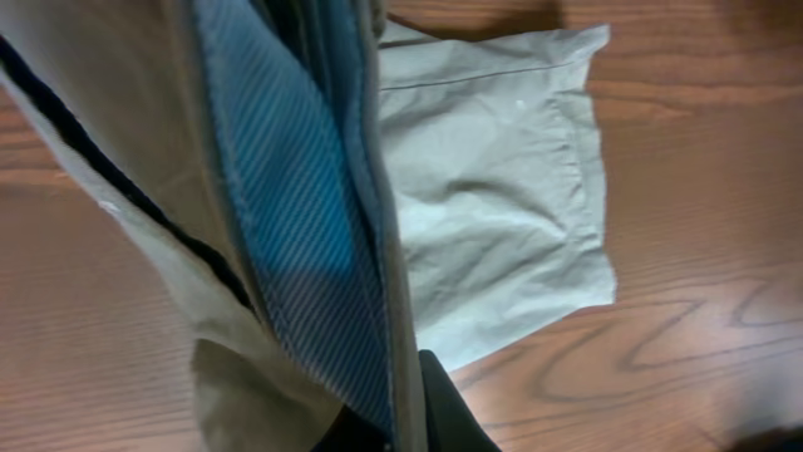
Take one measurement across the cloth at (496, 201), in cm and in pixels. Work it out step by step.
Physical size ≈ 24.2 cm
Edges: (493, 40), (500, 346)
Size in the image = √((500 − 493)² + (346 − 40)²) = 306 px
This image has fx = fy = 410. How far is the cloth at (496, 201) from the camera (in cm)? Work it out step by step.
Distance = focal length × physical size / size in the image = 410 × 24.2 / 306 = 32.4 cm
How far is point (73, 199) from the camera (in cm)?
24.3
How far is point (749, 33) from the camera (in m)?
0.356
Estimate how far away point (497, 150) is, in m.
0.309
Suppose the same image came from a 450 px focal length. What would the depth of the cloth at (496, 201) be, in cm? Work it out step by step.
Distance = focal length × physical size / size in the image = 450 × 24.2 / 306 = 35.6 cm
